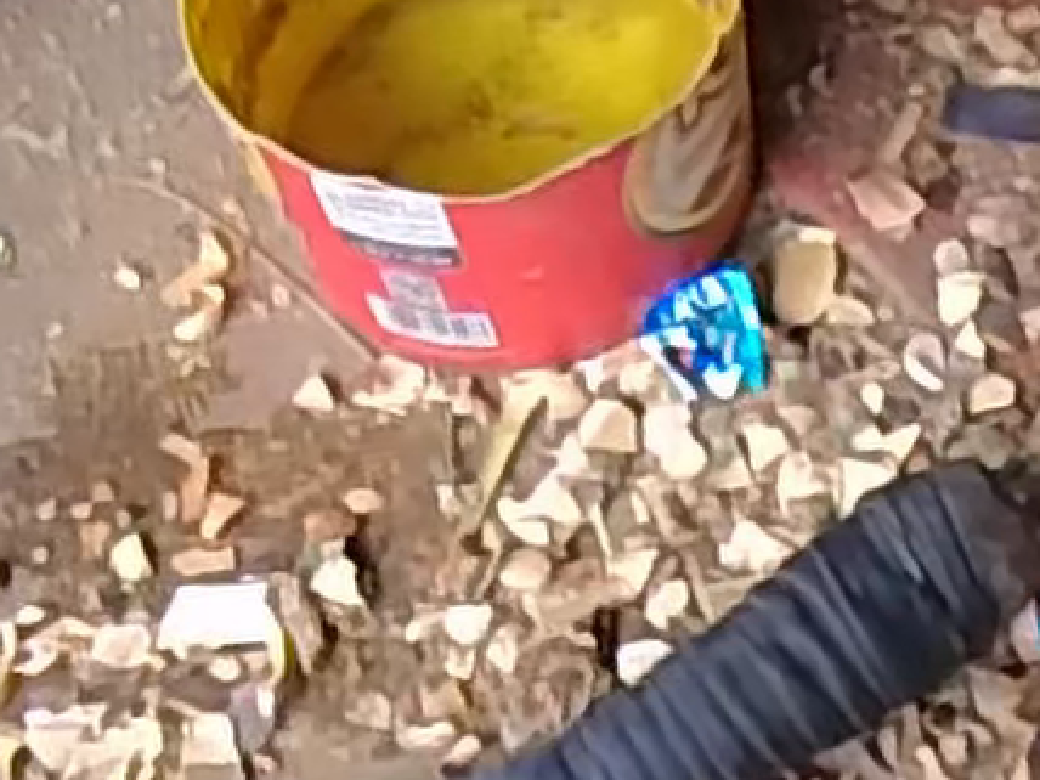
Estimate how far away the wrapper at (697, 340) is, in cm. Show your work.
Endpoints: (725, 263), (725, 401)
Physical span ~ 4.0 cm
Apparent span = 401 - 263 = 138 px
Focal length ~ 1880 px
Distance = focal length * physical span / apparent span = 1880 * 4.0 / 138 = 54.5 cm
